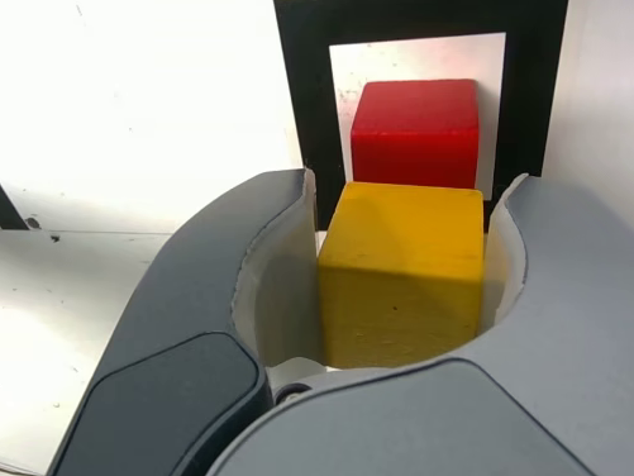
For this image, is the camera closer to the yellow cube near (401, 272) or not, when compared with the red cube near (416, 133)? Yes.
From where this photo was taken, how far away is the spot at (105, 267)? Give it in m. 0.289
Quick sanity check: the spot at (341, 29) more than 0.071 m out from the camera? Yes.
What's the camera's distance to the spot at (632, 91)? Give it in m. 0.169
